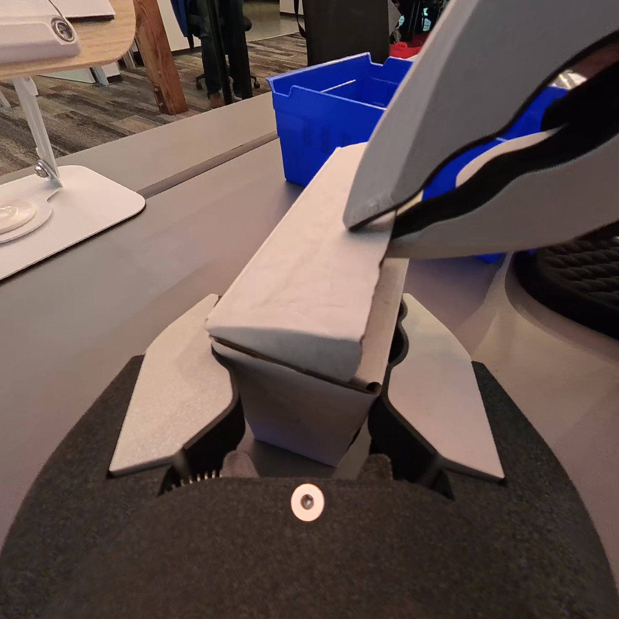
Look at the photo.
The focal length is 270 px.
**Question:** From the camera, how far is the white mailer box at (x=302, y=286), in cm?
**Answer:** That's 8.1 centimetres.

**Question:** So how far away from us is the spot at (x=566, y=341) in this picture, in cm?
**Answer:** 21.2 centimetres, roughly.

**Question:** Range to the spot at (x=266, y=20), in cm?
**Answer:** The camera is 485.2 centimetres from the spot at (x=266, y=20).

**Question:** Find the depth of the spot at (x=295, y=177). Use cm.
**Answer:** Roughly 34.3 centimetres.

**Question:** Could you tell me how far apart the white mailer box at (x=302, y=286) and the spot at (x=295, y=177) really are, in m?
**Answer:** That's roughly 0.307 metres.

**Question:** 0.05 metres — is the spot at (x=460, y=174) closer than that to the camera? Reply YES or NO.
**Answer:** NO

